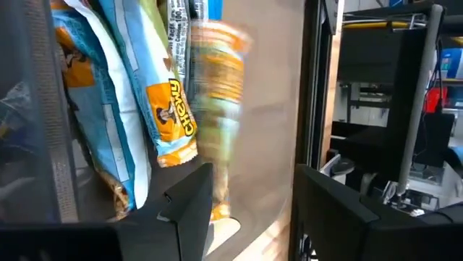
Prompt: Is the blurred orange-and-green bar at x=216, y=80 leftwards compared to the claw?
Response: Yes

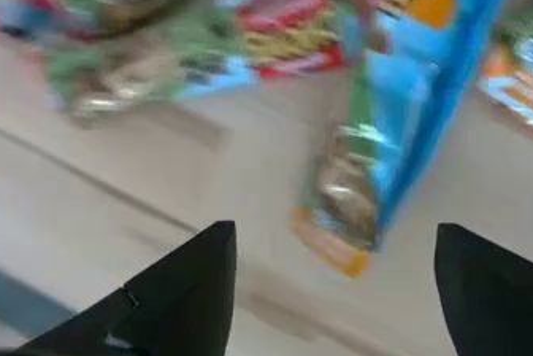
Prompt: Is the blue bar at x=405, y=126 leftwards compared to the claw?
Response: No

